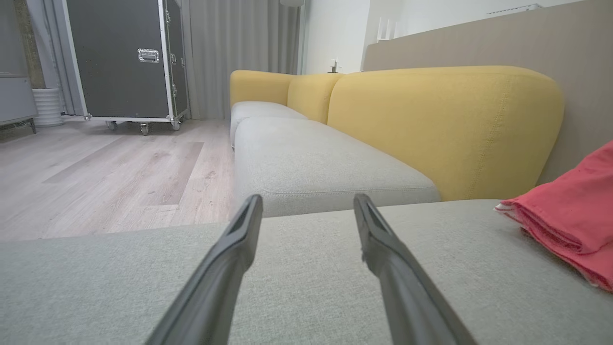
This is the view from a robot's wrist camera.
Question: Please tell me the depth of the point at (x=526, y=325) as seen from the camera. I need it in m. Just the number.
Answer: 0.20

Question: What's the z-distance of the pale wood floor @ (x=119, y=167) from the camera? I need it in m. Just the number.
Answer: 1.40

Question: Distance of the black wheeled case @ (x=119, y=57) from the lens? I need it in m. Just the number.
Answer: 1.86

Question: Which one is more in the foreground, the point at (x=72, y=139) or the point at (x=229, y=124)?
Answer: point at (x=72, y=139)

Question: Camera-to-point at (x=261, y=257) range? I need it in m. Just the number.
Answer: 0.26

